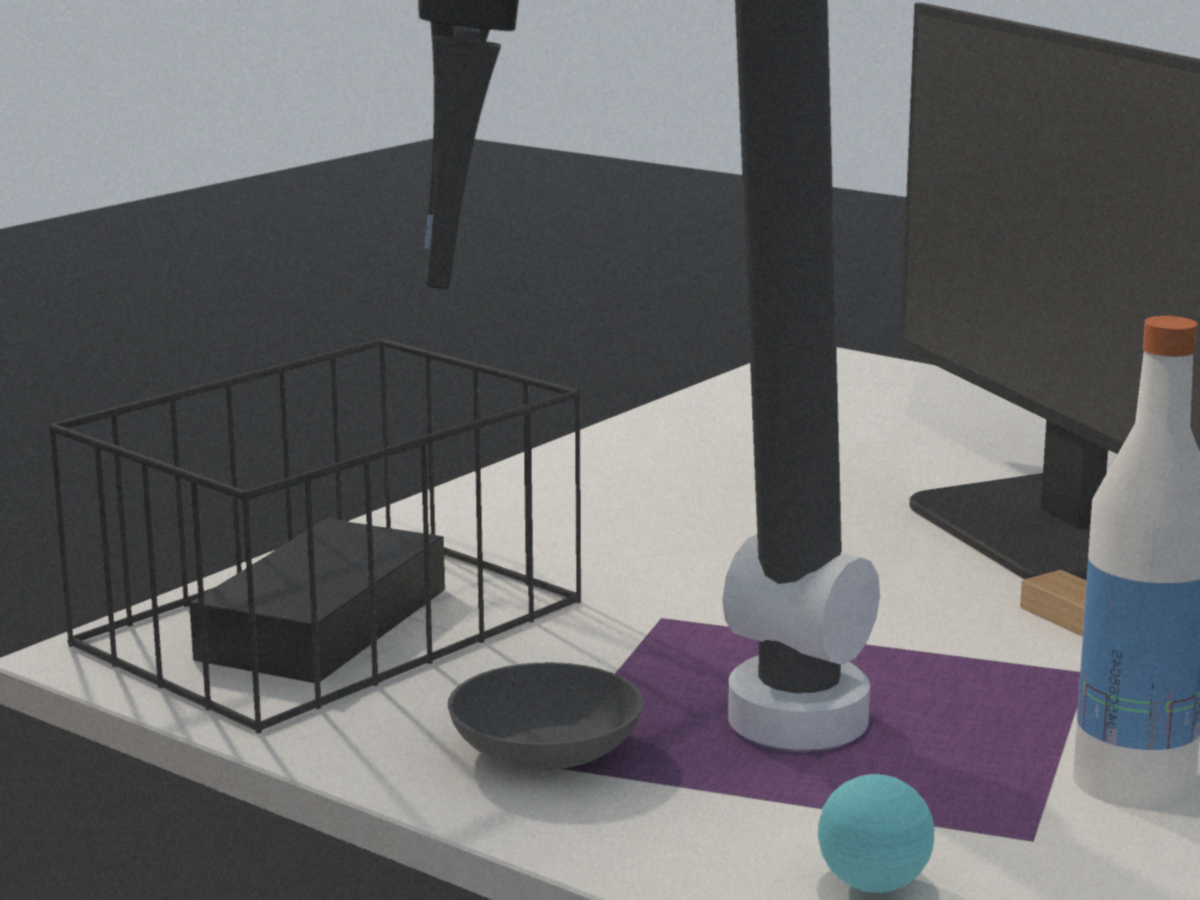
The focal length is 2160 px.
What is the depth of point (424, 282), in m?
5.56
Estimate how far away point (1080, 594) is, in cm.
161.4
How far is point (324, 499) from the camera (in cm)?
395.6
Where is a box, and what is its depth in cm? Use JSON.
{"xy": [333, 595], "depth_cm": 155.8}
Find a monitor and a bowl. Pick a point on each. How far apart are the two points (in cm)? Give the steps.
Monitor: pixel (1046, 253), depth ≈ 176.4 cm
Bowl: pixel (545, 713), depth ≈ 145.7 cm
Offset in the image plane ≈ 52.4 cm
Depth offset = 176.4 − 145.7 = 30.7 cm
Distance = √(offset in the image plane² + depth offset²) = √(52.4² + 30.7²) = 60.7 cm
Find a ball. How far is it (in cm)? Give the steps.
Location: (876, 833)
Opposite edges: (818, 833), (934, 833)
Apparent span = 934 − 818 = 116 px
Real span ≈ 6.5 cm
Depth = focal length × real span / apparent span = 2160 × 6.5 / 116 = 121.0 cm
